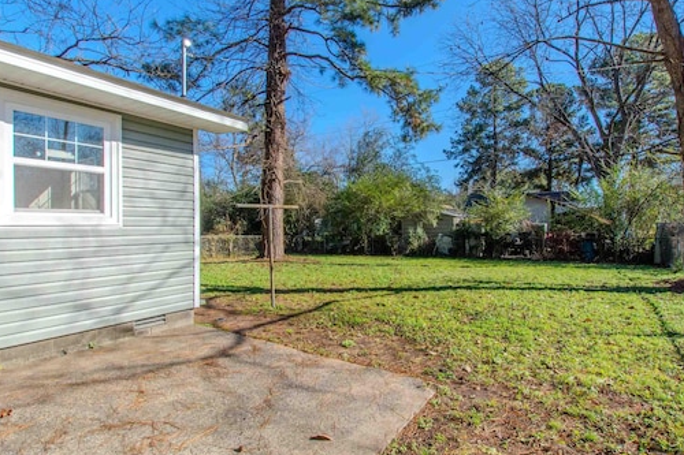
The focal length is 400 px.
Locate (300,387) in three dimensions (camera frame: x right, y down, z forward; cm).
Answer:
(-30, 119, 299)

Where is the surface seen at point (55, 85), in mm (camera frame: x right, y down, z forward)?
(-2440, -1215, 3517)

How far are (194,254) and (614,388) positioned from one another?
4.32 meters

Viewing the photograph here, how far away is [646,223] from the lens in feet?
37.9

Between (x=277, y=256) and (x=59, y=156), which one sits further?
(x=277, y=256)

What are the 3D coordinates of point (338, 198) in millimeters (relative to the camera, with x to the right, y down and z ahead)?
(-95, -1103, 15415)

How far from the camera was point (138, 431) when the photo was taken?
7.84 ft

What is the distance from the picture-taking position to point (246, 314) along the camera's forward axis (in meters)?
5.37

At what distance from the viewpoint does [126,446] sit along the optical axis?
2.24m

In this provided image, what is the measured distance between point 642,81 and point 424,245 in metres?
11.8

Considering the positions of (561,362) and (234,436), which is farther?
(561,362)

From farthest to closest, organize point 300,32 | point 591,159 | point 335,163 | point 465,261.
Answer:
1. point 335,163
2. point 591,159
3. point 465,261
4. point 300,32

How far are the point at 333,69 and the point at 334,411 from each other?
9.52 m

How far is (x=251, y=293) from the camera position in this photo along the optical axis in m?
6.94

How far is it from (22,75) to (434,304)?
16.9 feet

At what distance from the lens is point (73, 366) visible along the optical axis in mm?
3470

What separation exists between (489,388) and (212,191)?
55.4ft

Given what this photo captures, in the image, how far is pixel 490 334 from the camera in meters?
4.21

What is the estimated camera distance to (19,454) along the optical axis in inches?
85.2

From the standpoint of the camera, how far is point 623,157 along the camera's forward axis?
1688cm

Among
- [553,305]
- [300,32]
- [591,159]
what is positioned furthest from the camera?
[591,159]

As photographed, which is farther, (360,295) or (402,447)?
(360,295)

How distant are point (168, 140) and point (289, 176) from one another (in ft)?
37.3
